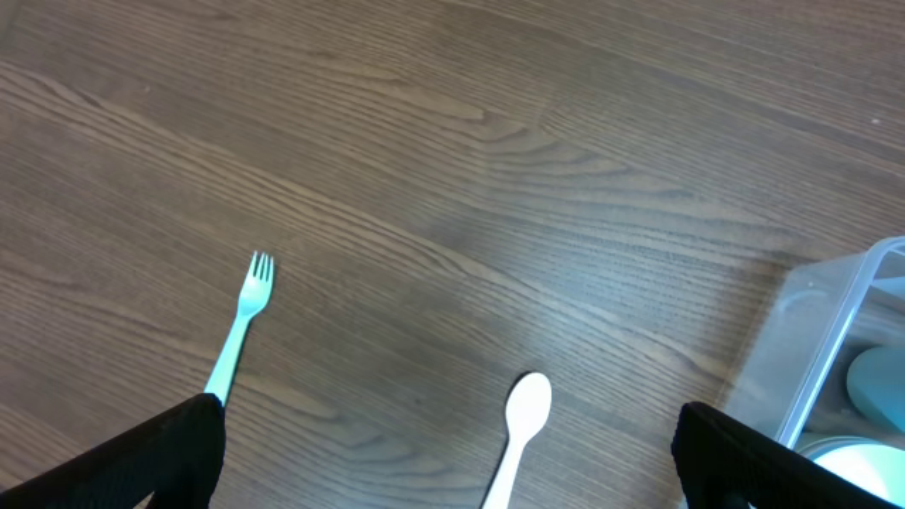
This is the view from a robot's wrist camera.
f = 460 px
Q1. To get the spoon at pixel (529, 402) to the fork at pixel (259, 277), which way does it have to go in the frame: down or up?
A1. up

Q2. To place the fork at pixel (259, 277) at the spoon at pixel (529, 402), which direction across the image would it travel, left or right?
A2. right

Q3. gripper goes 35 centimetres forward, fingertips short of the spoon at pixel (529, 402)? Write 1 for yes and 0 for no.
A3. 0

